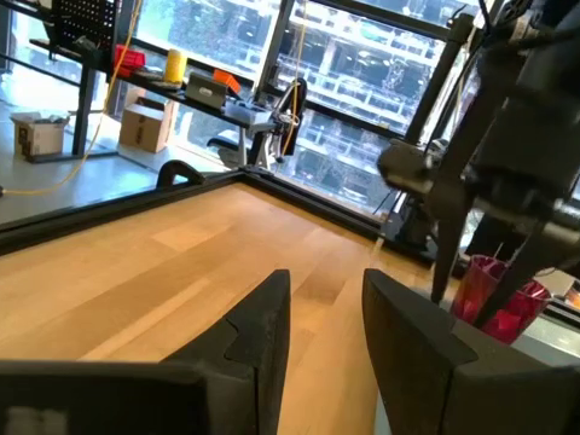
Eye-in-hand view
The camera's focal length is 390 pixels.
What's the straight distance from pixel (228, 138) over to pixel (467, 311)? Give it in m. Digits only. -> 2.438
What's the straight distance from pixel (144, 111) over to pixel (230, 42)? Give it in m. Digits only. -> 0.926
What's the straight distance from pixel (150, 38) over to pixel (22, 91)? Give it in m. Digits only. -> 1.458
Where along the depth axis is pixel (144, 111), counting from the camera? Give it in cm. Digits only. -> 331.8
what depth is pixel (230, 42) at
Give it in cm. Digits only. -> 320.7
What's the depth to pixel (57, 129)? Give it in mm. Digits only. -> 2866
